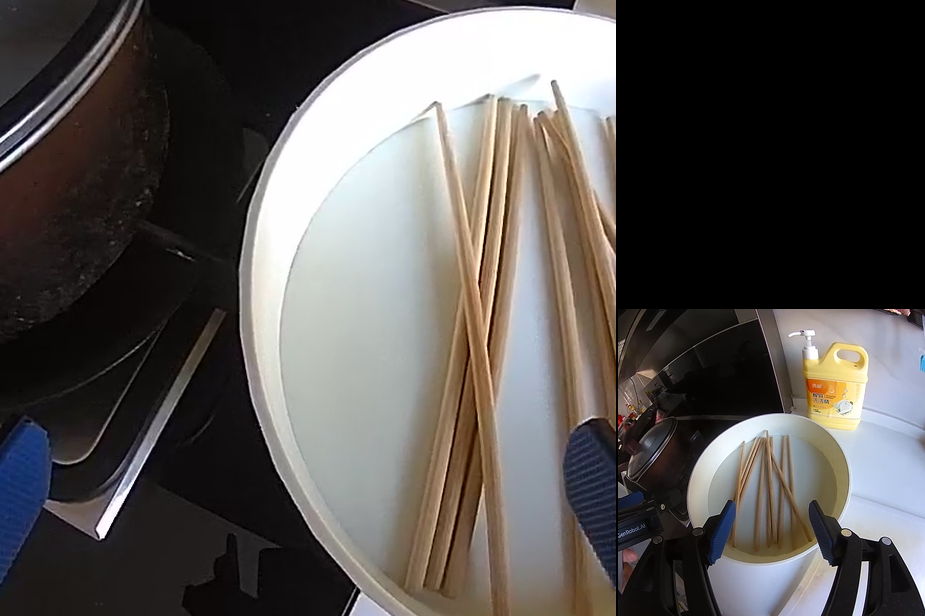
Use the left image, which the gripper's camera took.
Camera-to-point at (308, 413) range? A rough figure will do. Don't use digits.
twenty-five centimetres

the depth at the point at (386, 262)? A rough figure will do. Don't use digits.
twenty-eight centimetres

depth of the point at (503, 119)
A rough figure will do. Don't use digits.
thirty centimetres

